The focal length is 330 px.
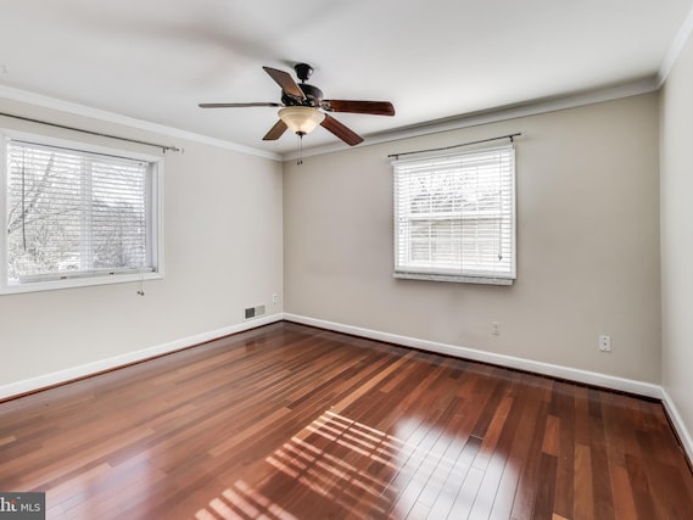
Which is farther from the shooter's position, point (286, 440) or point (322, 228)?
point (322, 228)

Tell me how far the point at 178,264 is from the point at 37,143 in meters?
1.57

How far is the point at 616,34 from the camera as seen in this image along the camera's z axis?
77.5 inches

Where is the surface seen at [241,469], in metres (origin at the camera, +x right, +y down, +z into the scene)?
(-0.57, 1.15, 1.85)

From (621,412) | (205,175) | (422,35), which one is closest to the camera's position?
(422,35)

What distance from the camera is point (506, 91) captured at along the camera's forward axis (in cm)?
276

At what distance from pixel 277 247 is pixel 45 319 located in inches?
105

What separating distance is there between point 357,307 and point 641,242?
112 inches

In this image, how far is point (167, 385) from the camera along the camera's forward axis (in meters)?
2.91

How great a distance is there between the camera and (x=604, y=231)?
2.70 metres

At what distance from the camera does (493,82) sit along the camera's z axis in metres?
2.60

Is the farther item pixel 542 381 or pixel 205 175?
pixel 205 175

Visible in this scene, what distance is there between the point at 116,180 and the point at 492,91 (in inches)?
142

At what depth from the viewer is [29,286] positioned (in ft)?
9.12

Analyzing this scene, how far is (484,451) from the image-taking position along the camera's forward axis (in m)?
1.98

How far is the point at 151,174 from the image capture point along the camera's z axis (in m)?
3.59

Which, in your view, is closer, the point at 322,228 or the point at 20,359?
the point at 20,359

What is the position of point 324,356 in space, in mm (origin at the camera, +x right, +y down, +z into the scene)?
(-232, 1030, 3590)

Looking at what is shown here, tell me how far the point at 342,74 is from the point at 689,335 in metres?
2.77

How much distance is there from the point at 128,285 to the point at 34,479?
1.94 m

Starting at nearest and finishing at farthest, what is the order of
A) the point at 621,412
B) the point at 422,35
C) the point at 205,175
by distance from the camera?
the point at 422,35 → the point at 621,412 → the point at 205,175

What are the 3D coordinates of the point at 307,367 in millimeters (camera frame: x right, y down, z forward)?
(-379, 1050, 3287)

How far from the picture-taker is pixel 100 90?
272 cm
